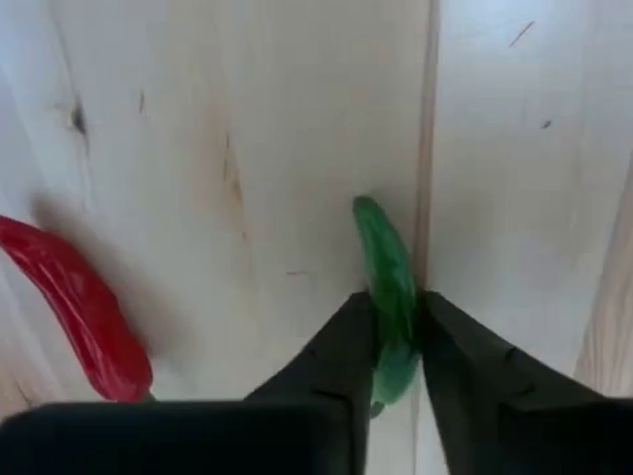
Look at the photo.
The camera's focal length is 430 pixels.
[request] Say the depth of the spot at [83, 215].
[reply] roughly 0.108 m
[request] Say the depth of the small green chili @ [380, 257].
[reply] roughly 0.097 m
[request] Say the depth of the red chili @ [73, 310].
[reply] roughly 0.111 m
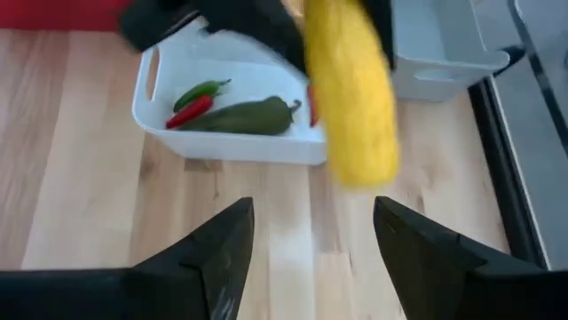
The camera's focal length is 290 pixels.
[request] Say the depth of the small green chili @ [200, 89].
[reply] roughly 0.313 m
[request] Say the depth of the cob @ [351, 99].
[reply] roughly 0.131 m
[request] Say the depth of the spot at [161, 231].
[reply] roughly 0.277 m
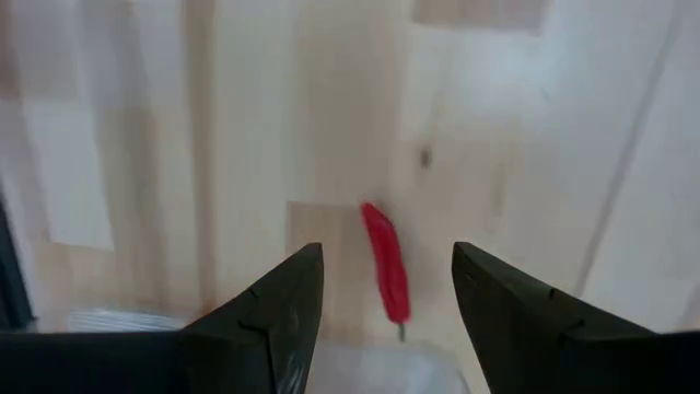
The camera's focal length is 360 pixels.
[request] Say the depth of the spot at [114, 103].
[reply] roughly 0.150 m
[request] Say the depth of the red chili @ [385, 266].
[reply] roughly 0.151 m
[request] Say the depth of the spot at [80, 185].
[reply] roughly 0.165 m
